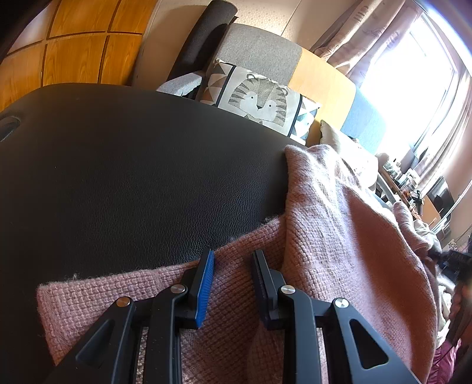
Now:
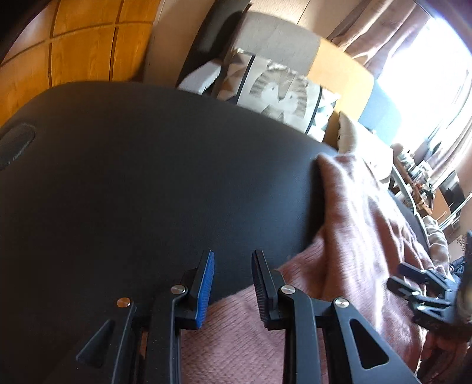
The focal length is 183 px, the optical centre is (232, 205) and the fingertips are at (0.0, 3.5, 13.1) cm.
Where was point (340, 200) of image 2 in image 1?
[303, 180]
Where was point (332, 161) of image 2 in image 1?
[299, 149]
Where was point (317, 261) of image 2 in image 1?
[274, 243]
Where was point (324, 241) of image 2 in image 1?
[283, 222]
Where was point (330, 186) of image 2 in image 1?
[294, 169]
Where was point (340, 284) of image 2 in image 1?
[299, 267]
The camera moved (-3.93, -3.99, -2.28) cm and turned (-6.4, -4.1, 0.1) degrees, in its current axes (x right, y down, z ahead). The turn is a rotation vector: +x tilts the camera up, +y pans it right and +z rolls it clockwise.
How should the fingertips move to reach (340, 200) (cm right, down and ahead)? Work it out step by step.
Same point in image 1: (303, 180)
Lens distortion: noticeable, but triangulation still works here
With the camera's turn undone = (303, 180) rotated by (6.4, 4.1, -0.1) degrees = (320, 157)
Disparity in y = 157 − 200 = -43 px
Pixels from centre = 157 − 205 = -48 px
Depth = (focal length × move down − pixels from centre × move ahead) ÷ disparity = (183 × (-3.99) − (-48) × (-2.28)) ÷ (-43) = (-730.17 − 109.44) ÷ (-43) = -839.61 ÷ (-43) = 19.5 cm
Right of the camera ≈ 13.1 cm
Down from the camera ≈ -0.6 cm
Offset = (right, down, depth) − fingertips = (13.1, -0.6, 19.5) − (0.0, 3.5, 13.1) = (13.1, -4.1, 6.4) cm
If I closed now, would that point be between the fingertips? no
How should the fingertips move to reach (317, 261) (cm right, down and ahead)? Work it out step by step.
Same point in image 1: (274, 243)
Lens distortion: too large to triangulate
Depth by eye ≈ 14.5 cm
Right of the camera ≈ 7.6 cm
Down from the camera ≈ 5.0 cm
Offset = (right, down, depth) − fingertips = (7.6, 5.0, 14.5) − (0.0, 3.5, 13.1) = (7.6, 1.5, 1.4) cm
If I closed now, would that point be between the fingertips? no
